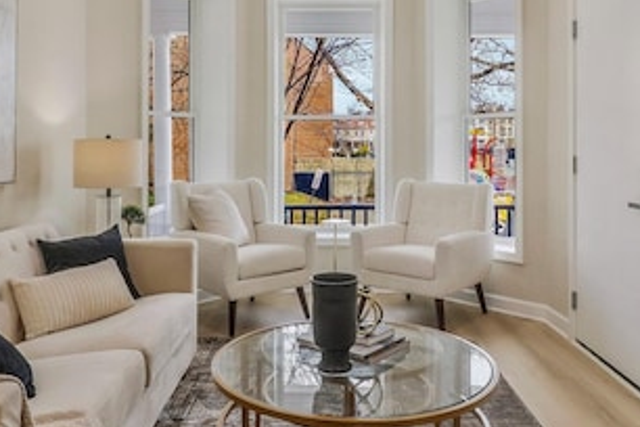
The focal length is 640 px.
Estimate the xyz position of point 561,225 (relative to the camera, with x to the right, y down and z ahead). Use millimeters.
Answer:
(1520, 63, 4038)

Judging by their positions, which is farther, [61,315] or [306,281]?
[306,281]

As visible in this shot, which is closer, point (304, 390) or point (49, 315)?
point (304, 390)

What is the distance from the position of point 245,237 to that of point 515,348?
1894 millimetres

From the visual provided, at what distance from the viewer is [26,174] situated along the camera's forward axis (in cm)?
323

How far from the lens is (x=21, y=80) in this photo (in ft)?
10.3

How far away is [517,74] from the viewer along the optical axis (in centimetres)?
431

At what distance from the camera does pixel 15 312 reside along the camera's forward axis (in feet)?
8.43

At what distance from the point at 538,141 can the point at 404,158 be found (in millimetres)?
1062

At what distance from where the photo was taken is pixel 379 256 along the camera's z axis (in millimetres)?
4223

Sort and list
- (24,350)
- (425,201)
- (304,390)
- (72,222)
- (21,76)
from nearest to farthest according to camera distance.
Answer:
1. (304,390)
2. (24,350)
3. (21,76)
4. (72,222)
5. (425,201)

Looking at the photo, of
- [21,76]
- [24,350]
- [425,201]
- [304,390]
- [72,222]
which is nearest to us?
[304,390]

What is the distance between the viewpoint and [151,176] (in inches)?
188

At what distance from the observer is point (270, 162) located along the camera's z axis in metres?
5.03

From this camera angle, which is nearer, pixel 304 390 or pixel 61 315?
pixel 304 390

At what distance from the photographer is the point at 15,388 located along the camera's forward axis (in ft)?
4.07

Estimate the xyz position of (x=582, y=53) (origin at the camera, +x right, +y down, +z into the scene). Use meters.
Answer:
(1.52, -0.93, 3.64)

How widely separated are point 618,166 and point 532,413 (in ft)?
4.37

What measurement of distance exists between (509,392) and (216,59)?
126 inches

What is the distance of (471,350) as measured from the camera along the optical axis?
7.48 ft

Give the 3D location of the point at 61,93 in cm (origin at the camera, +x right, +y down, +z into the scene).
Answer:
(-149, -70, 364)

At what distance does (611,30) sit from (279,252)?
233cm

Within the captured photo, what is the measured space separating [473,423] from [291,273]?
1763 millimetres
